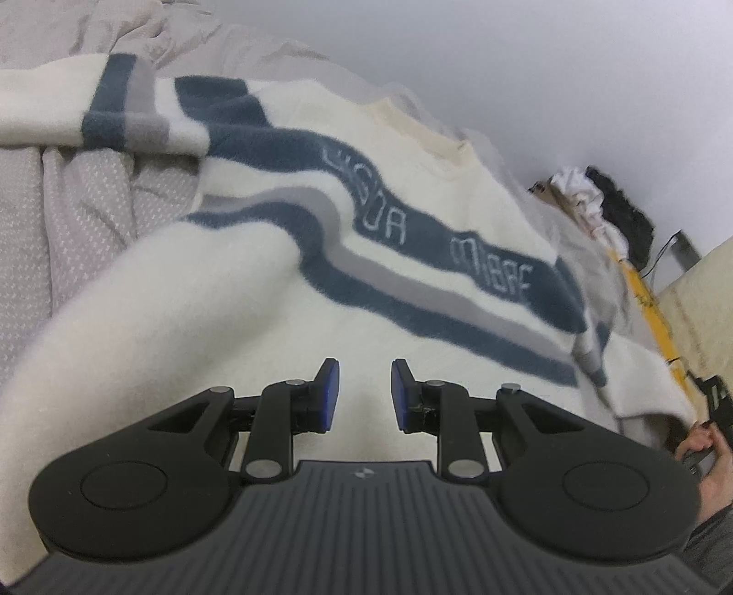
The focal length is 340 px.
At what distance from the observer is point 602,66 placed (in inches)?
28.32

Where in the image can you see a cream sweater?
(284, 320)

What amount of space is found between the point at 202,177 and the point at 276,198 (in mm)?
79

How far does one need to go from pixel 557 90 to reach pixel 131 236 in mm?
1191

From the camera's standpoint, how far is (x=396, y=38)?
839mm

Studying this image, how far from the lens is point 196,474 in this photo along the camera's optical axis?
5.5 centimetres

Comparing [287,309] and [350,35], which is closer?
[287,309]

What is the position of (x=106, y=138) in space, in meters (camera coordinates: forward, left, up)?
(0.191, 0.200, 0.124)

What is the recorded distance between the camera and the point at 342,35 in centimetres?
85.3

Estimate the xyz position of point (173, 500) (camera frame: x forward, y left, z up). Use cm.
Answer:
(4.7, 3.4, -3.6)

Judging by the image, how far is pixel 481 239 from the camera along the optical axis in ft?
1.326

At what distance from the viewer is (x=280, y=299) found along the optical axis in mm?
208

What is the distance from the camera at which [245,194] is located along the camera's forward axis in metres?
0.248

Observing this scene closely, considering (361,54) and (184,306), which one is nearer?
(184,306)

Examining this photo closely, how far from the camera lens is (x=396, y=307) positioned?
0.276 m

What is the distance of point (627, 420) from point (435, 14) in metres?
1.117

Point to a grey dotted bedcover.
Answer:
(68, 196)

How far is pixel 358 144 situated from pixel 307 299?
24.3 cm

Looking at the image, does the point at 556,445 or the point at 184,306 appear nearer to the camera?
the point at 556,445
